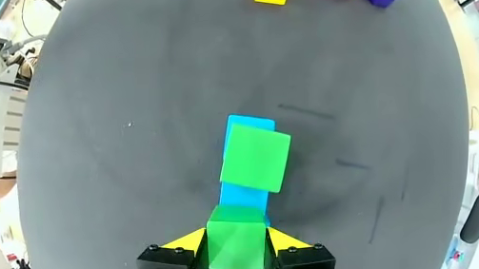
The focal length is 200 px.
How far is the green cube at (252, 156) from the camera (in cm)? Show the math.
True size ≈ 2.9 cm
Endpoints: (226, 151), (285, 164)
Size in pixels = √((285 − 226)² + (164 − 151)²) = 60 px
Distance from the camera = focal length × true size ÷ size in pixels = 200 × 2.9 ÷ 60 = 9.7 cm
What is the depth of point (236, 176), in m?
0.096
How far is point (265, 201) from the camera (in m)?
0.126
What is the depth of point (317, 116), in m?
0.154
